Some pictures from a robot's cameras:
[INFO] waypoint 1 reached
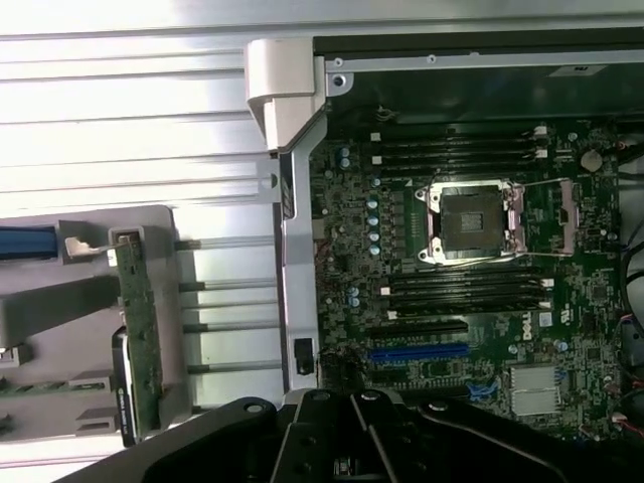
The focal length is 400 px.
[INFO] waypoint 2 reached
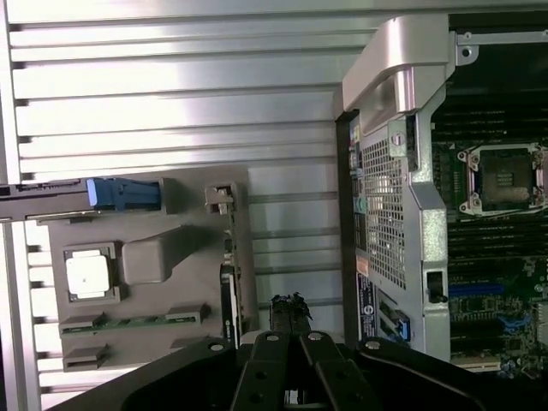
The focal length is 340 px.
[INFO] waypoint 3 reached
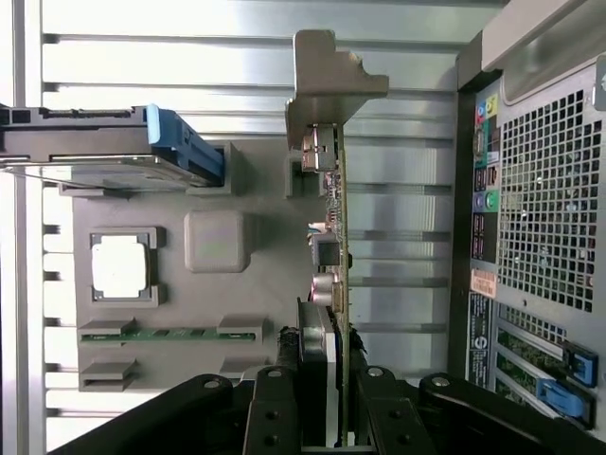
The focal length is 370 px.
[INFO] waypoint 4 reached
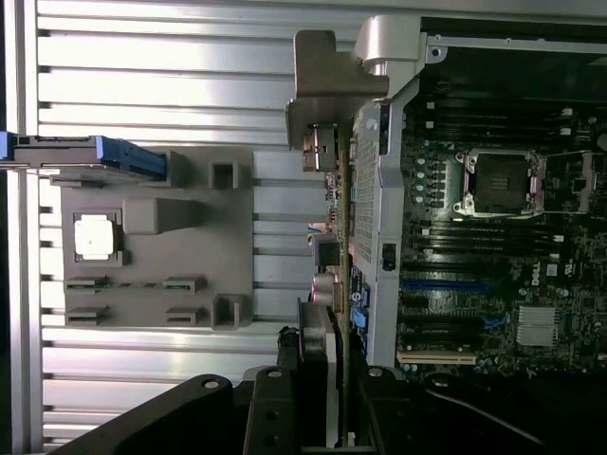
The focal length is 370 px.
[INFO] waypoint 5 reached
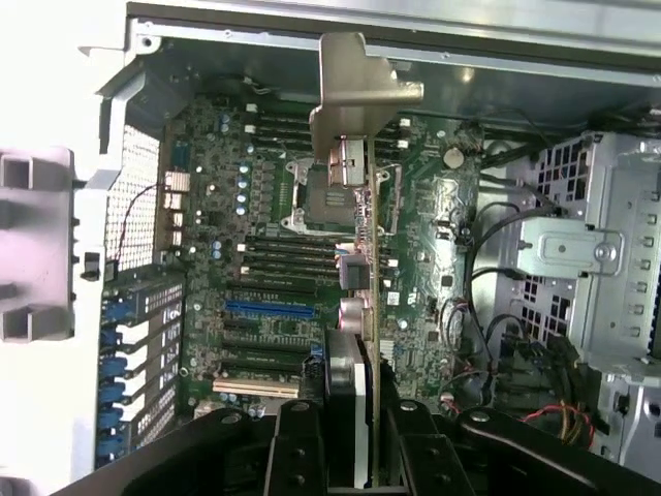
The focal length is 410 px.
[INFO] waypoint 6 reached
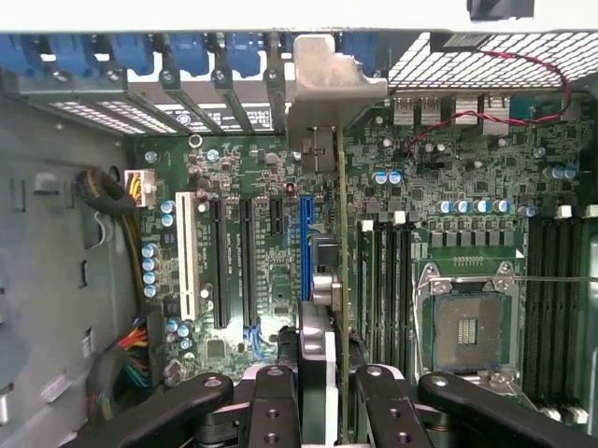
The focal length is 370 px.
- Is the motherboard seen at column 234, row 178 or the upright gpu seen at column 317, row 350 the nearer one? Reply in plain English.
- The upright gpu sits closer.
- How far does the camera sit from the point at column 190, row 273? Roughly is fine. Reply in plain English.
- I'd say 24 centimetres.
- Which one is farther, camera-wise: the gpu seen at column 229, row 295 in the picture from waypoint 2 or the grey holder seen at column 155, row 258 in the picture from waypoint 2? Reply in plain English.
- The gpu is the more distant one.
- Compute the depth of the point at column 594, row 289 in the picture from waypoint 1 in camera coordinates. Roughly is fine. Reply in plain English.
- Its depth is about 37 centimetres.
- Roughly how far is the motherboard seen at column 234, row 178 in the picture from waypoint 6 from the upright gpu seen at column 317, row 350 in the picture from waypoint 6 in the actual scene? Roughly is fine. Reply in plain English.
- My estimate is 16 centimetres.
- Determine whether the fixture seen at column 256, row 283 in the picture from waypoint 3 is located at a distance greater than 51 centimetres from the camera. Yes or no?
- no
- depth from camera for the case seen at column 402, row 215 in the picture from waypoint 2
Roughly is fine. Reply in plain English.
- I'd estimate 23 centimetres.
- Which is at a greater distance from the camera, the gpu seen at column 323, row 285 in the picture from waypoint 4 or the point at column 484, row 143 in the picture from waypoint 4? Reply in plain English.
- That's the point at column 484, row 143 in the picture from waypoint 4.
